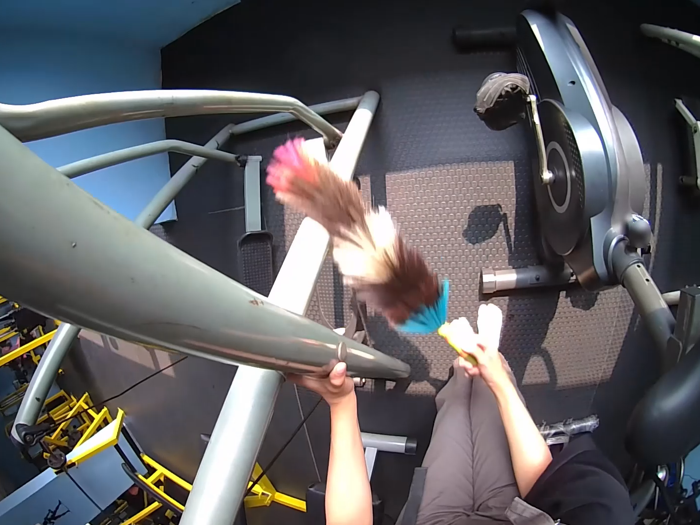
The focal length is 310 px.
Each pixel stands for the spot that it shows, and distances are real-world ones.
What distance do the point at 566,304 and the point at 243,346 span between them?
3.561ft

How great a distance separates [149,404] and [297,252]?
2.603 m

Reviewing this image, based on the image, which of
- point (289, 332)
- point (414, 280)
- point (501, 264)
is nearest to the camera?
point (289, 332)

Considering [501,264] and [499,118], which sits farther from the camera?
[501,264]

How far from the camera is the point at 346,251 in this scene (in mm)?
416

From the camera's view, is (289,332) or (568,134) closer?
(289,332)

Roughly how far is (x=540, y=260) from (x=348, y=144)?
2.189 feet

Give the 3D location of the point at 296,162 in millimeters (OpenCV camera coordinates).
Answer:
(-71, -135, 392)

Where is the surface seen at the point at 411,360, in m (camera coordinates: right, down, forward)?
(0.234, 0.366, 1.089)

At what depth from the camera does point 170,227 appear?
1284mm

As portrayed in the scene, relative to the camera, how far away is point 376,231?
1.380 ft

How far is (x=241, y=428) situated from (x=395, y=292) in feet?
0.856

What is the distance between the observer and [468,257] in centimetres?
92.7

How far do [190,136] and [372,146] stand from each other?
90.6 centimetres

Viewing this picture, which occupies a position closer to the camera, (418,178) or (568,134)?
(568,134)

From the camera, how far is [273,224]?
113.4 centimetres

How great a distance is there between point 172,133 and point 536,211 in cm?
156.0

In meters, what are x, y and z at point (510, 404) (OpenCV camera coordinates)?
(0.256, 0.225, 0.395)

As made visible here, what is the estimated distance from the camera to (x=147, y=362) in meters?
1.666

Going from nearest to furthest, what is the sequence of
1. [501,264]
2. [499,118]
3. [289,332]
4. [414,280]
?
[289,332] → [414,280] → [499,118] → [501,264]

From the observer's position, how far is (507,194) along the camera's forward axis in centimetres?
83.5

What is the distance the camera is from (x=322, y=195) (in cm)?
40.1

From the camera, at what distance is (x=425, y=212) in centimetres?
93.1
